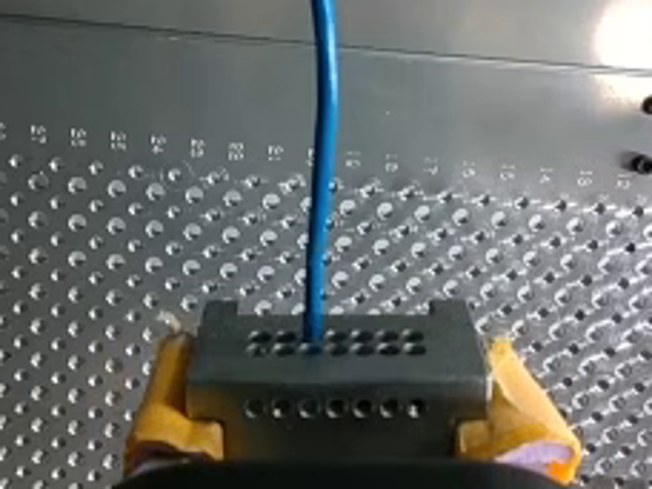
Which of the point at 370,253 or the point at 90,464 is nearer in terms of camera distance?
the point at 370,253

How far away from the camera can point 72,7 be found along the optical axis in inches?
16.38

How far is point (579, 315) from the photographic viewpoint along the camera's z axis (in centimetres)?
47.1

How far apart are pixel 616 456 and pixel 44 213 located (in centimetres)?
34.4

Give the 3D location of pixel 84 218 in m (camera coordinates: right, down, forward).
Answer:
(-0.126, -0.013, 0.450)

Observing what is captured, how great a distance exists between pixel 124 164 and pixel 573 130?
0.751 ft

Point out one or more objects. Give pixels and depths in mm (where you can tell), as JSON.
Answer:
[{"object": "strip", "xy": [67, 38], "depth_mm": 421}, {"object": "cable", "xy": [327, 121]}]

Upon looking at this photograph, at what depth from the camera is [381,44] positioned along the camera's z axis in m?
0.423

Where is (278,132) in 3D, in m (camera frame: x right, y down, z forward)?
(-0.024, -0.057, 0.436)

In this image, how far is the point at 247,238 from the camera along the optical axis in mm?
452

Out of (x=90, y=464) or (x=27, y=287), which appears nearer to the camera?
(x=27, y=287)

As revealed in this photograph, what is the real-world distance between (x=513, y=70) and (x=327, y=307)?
15.6 cm

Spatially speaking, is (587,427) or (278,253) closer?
(278,253)

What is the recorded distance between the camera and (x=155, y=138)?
436mm

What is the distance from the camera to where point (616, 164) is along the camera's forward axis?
1.451 ft

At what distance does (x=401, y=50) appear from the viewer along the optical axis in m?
0.425

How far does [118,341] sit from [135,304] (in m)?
0.024

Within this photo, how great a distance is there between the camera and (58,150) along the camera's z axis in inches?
17.21
